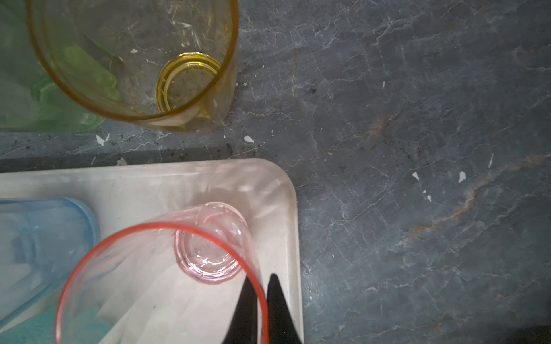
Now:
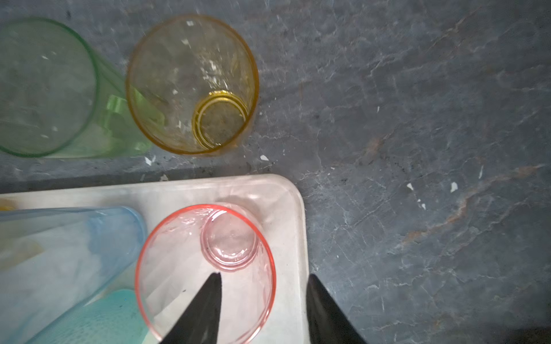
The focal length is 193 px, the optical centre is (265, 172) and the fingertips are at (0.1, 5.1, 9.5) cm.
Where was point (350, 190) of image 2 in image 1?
[349, 179]
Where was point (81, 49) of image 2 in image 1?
out of view
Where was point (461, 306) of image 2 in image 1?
[463, 306]
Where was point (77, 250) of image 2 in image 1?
out of view
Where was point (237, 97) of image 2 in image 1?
[214, 60]
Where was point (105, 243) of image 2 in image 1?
[39, 243]
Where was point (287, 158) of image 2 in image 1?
[277, 141]
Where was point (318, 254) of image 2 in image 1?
[310, 253]
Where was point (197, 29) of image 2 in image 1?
out of view
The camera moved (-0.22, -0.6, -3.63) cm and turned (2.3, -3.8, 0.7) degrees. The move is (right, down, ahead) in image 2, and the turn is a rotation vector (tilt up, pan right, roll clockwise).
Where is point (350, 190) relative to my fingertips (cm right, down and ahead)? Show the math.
In image 1: (349, 179)
Lens distortion: small
Without the rotation = (349, 179) rotated by (-2.3, 3.8, -0.7) degrees = (365, 186)
Disparity in x = 365 - 350 = 15 px
Pixels from centre = 365 - 265 = 100 px
Depth = (focal length × move right - pixels from centre × move ahead) / disparity = (193 × (-0.22) - 100 × (-3.63)) / 15 = (-42.46 - (-363)) / 15 = 320.54 / 15 = 21.4 cm
Right of the camera = (x - centre x) × depth / focal length = (350 - 265) × 21.4 / 193 = 9.4 cm
Down from the camera = (y - centre y) × depth / focal length = (190 - 172) × 21.4 / 193 = 2.0 cm
Offset = (right, down, depth) - fingertips = (9.4, 2.0, 21.4) - (0.1, 5.1, 9.5) = (9.3, -3.1, 11.9) cm
Between the fingers? no
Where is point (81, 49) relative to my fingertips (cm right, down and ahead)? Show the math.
In image 1: out of view, so can't triangulate
Depth by eye ≈ 12.8 cm
Right of the camera ≈ -12.2 cm
Down from the camera ≈ -7.6 cm
Offset = (right, down, depth) - fingertips = (-12.2, -7.6, 12.8) - (0.1, 5.1, 9.5) = (-12.3, -12.7, 3.3) cm
Between the fingers? no
